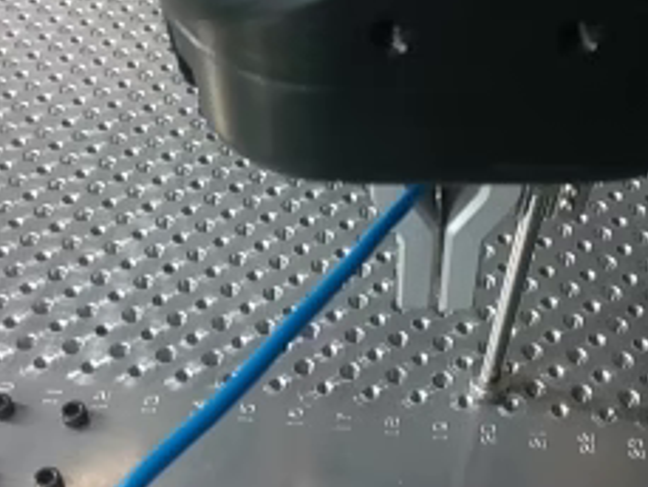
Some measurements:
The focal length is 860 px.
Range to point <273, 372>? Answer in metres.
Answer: 0.369 m or so.
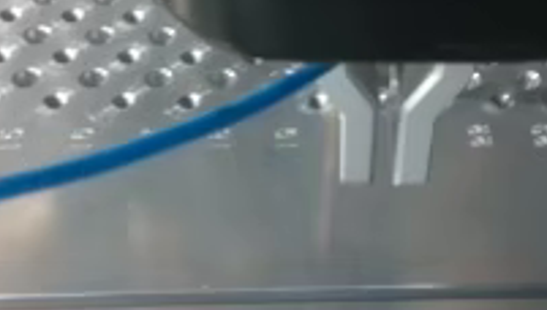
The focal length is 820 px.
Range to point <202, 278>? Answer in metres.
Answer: 0.216 m or so.
